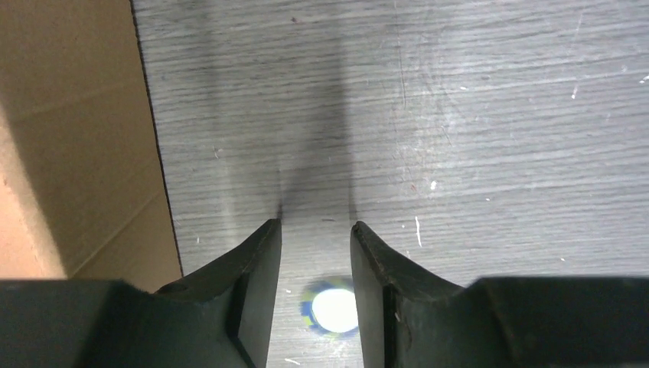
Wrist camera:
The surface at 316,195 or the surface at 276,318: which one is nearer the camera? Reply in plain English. Looks like the surface at 276,318.
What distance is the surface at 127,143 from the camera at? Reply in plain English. 0.117 meters, roughly.
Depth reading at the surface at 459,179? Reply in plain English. Somewhere near 0.144 meters.
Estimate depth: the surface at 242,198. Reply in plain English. The surface at 242,198 sits about 0.150 meters away.
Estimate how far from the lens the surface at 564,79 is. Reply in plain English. I'd say 0.125 meters.
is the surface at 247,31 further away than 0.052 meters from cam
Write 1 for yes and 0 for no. 1
